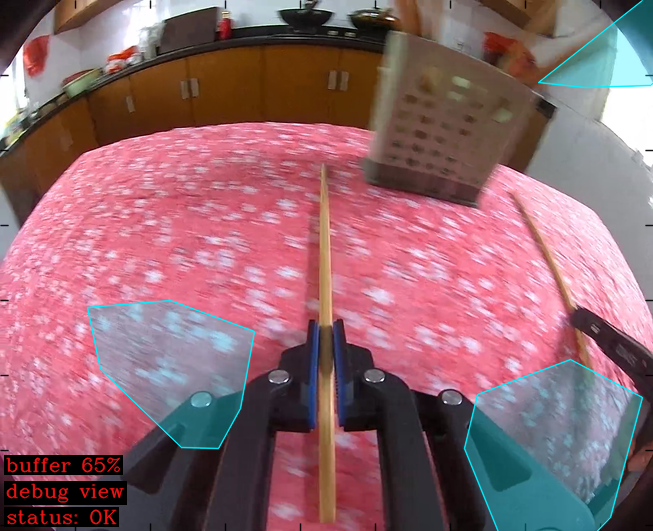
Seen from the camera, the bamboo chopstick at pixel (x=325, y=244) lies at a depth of 5.7 inches.
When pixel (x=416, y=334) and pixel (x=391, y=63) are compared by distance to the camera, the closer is pixel (x=416, y=334).
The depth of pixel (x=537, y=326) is 5.0 inches.
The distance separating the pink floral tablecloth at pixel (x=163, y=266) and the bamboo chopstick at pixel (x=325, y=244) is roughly 3.9 inches.
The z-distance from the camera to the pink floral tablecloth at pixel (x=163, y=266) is 5.0 inches.
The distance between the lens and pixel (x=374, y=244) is 6.1 inches.
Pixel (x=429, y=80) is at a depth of 5.5 inches.
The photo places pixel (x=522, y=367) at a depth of 4.2 inches.
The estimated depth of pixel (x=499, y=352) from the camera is 4.5 inches.
